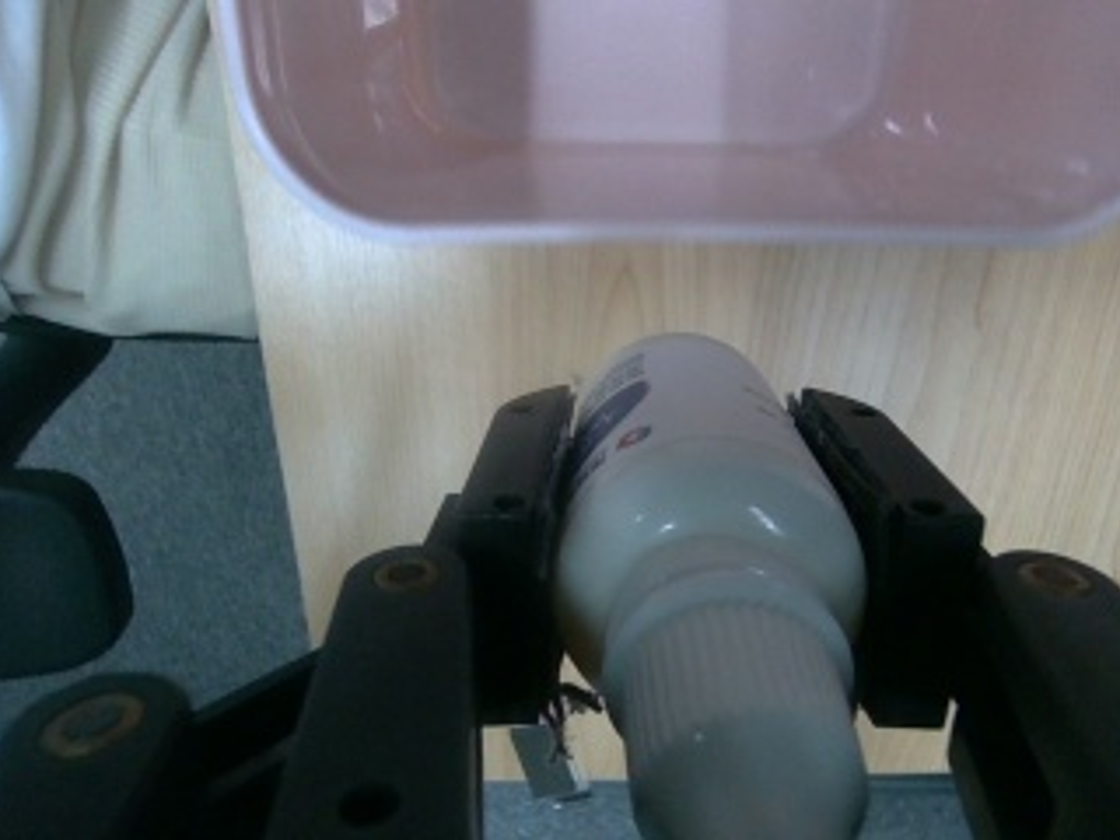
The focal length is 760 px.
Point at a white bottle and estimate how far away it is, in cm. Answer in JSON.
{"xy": [708, 586], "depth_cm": 6.7}
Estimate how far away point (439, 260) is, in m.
0.255
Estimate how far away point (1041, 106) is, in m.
0.170
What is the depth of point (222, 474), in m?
0.939
